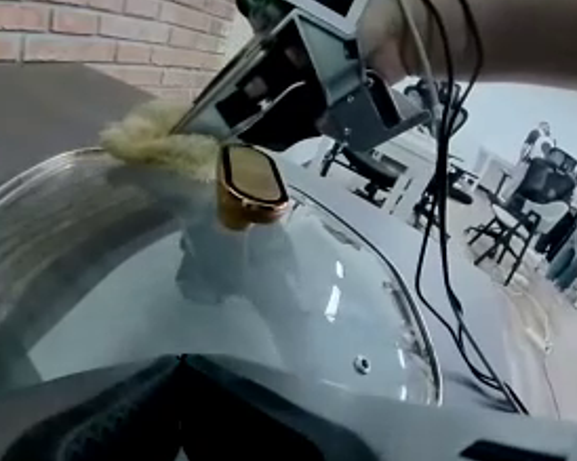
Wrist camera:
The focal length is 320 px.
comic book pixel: comic book not visible
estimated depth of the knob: 16.1cm
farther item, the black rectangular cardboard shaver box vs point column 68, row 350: can't see any black rectangular cardboard shaver box
